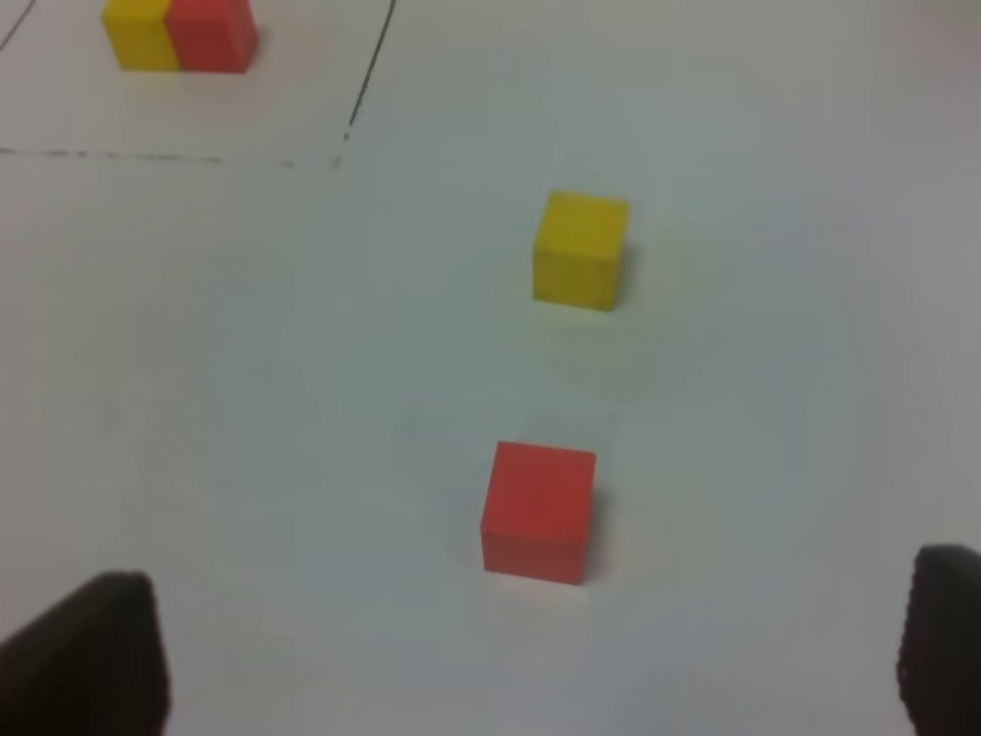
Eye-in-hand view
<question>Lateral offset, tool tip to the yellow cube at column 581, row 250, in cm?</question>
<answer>Right 4.1 cm.</answer>
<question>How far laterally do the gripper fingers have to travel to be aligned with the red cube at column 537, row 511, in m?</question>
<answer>Right 0.015 m.</answer>
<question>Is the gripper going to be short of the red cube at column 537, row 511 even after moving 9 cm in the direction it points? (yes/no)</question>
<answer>Yes.</answer>
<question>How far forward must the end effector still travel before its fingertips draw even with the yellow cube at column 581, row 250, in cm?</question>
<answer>32.9 cm.</answer>
